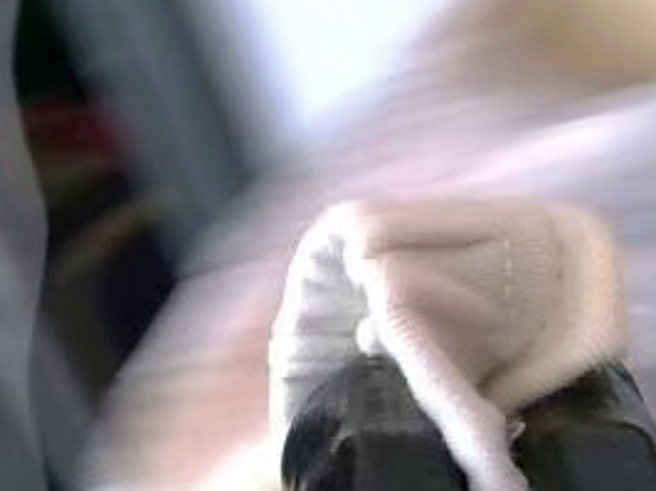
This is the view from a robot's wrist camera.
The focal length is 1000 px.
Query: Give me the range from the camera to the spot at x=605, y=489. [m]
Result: Around 0.07 m.
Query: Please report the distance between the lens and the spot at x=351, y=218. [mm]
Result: Around 90 mm.
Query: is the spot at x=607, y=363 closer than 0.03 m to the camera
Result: No.
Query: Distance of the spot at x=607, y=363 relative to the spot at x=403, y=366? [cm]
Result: Around 2 cm.
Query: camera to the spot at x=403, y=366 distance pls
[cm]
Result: Around 8 cm.
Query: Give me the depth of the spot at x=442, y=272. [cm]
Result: Around 9 cm.
